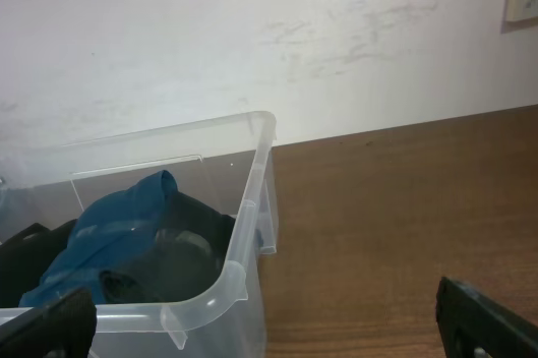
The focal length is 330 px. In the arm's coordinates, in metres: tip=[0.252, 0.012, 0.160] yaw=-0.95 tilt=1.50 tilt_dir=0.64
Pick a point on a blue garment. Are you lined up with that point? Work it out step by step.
Blue garment: pixel (113, 234)
Where the gripper would land, going straight down: below the picture
Error right in the picture ≈ -0.164 m
Error up in the picture ≈ 0.200 m
Picture right, in the arm's axes = (cos(yaw), sin(yaw)) = (cos(-0.95), sin(-0.95)) = (0.582, -0.813)
Picture up, in the arm's axes = (-sin(yaw), cos(yaw)) = (0.813, 0.582)
Move = error right × picture right + error up × picture up = -0.164 × (0.582, -0.813) + 0.200 × (0.813, 0.582) = (0.067, 0.250) m
Target = tip + move = (0.252, 0.012) + (0.067, 0.250) = (0.319, 0.262) m
Length of the move = √(0.067² + 0.250²) = 0.259 m
Lined up (within 0.02 m)? 0.259 ≥ 0.02, so no
